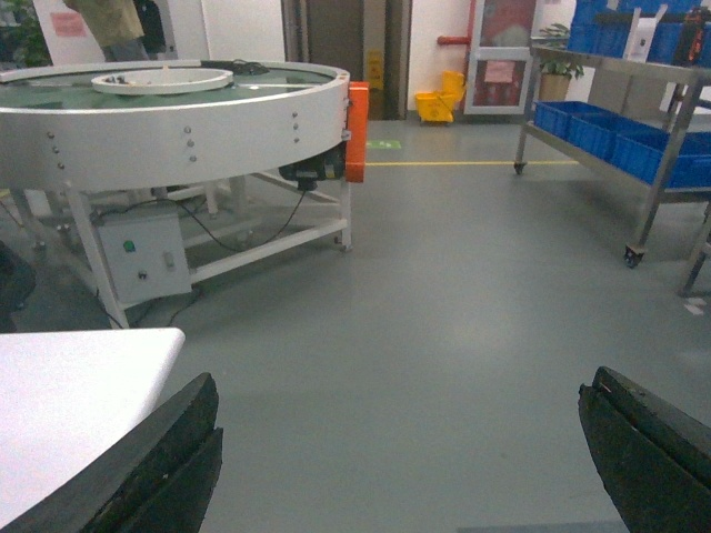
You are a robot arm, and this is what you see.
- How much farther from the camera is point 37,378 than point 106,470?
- approx. 0.393 metres
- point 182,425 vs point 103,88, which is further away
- point 103,88
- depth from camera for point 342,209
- approx. 2.279 metres
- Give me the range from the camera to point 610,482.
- approx. 0.096 metres
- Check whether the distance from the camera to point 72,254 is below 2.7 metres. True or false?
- true
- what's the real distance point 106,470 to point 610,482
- approx. 0.098 metres
